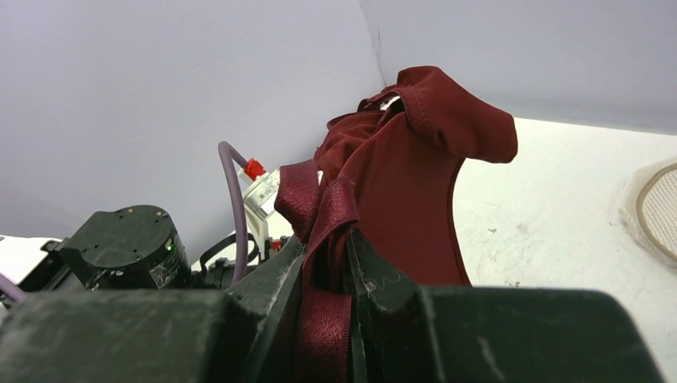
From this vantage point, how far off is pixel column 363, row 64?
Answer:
Around 89.7 centimeters
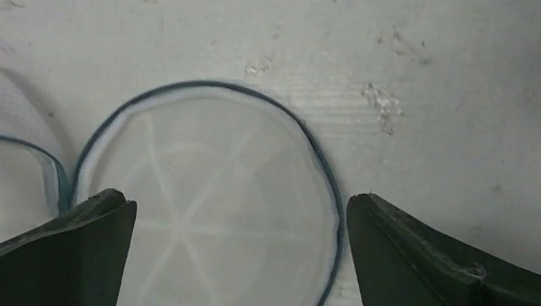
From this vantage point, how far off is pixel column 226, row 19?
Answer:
Around 26.2 centimeters
